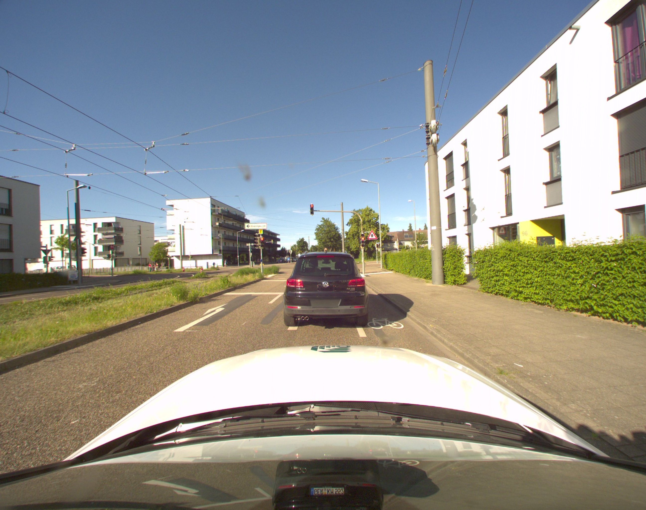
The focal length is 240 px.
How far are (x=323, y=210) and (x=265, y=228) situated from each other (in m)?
4.93

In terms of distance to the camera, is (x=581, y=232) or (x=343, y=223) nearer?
(x=581, y=232)

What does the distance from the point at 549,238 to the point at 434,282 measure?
16.8 ft

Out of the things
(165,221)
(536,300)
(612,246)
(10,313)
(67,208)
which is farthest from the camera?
(165,221)

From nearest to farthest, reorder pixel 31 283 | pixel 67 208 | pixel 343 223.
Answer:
1. pixel 31 283
2. pixel 67 208
3. pixel 343 223

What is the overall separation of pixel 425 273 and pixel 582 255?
821cm

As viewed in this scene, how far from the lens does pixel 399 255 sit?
17468 millimetres

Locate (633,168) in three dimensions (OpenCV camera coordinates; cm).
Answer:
(887, -244, 701)

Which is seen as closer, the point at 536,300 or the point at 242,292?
the point at 536,300

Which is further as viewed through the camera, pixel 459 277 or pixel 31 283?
pixel 31 283

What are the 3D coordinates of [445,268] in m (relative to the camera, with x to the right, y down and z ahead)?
(5.23, 0.64, 10.72)

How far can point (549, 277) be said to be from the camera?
575cm

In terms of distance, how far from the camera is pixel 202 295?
9046 millimetres

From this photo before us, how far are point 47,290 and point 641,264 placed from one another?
2879 centimetres

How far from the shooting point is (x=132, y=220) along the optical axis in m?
64.1

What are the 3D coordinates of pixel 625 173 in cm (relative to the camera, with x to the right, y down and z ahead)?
(884, -234, 717)

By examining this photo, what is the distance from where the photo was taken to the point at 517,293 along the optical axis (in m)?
6.94

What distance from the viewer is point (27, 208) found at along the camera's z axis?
2125 centimetres

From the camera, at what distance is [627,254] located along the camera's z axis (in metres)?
4.23

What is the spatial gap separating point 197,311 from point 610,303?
9.29m

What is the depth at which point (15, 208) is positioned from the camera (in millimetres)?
20351

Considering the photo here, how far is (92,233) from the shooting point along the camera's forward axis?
5926cm

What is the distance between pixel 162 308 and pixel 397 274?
46.3 ft
